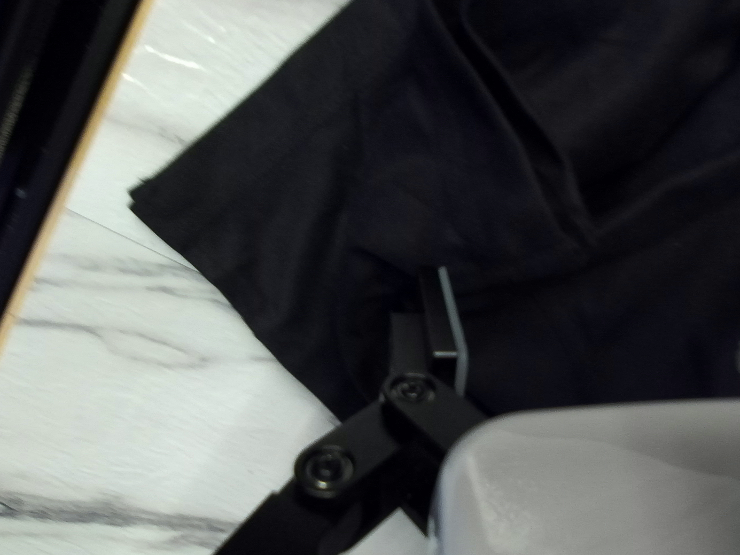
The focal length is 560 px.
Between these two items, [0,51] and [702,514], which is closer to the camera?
[702,514]

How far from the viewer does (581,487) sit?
6.9cm

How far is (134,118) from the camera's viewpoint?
20.3cm

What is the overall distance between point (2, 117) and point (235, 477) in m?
0.189

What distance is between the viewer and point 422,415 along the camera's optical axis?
10.0 cm

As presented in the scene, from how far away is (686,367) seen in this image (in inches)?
9.51

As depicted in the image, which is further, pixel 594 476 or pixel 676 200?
pixel 676 200

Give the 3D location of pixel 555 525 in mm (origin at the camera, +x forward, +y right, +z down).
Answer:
(66, 22, 29)

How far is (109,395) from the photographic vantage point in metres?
0.253

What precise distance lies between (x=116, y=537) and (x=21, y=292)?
0.144 metres

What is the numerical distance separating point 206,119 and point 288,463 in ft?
0.558

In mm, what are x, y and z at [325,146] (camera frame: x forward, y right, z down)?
(205, -16, -48)

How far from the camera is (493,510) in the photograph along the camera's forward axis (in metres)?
0.068

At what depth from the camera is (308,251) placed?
0.216 m

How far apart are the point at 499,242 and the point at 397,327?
86 mm

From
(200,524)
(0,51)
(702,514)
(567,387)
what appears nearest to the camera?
(702,514)

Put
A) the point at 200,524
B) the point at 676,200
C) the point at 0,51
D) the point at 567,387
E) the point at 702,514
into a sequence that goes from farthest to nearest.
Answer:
the point at 200,524 > the point at 567,387 > the point at 676,200 > the point at 0,51 > the point at 702,514

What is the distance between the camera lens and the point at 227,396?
25.9cm

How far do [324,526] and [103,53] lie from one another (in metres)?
0.180

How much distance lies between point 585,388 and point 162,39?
21.4 cm

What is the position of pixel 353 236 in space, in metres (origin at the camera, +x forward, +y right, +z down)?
(0.214, -0.006, -0.016)

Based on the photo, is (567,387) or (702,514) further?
(567,387)

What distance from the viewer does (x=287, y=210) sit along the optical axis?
212mm
